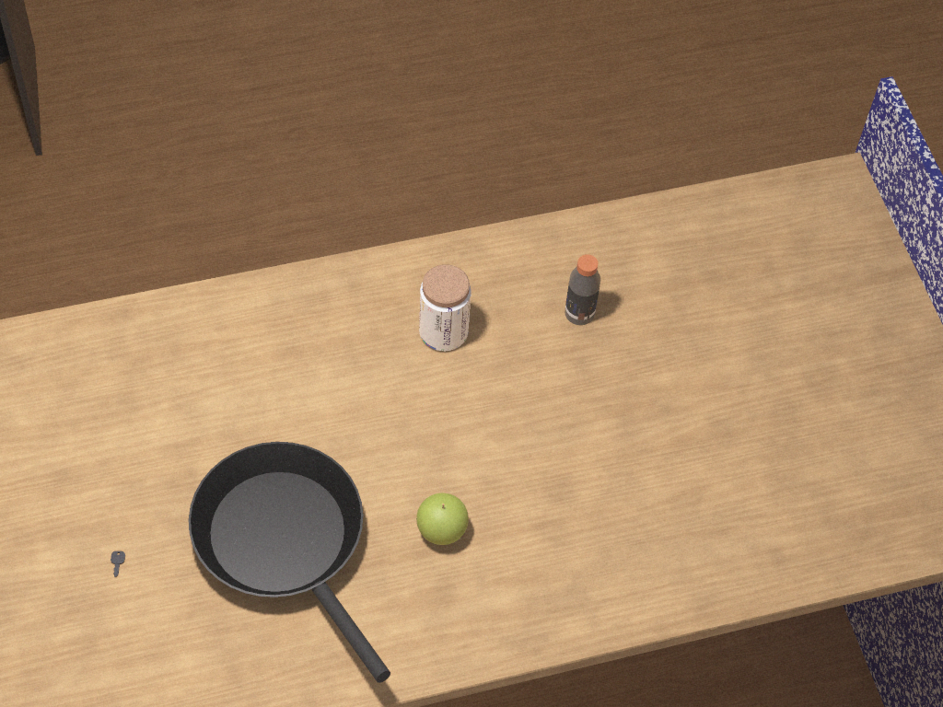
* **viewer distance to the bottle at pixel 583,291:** 2.69 metres
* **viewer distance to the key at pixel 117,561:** 2.52 metres
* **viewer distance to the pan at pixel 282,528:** 2.56 metres
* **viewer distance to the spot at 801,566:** 2.56 metres
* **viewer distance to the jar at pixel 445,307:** 2.63 metres
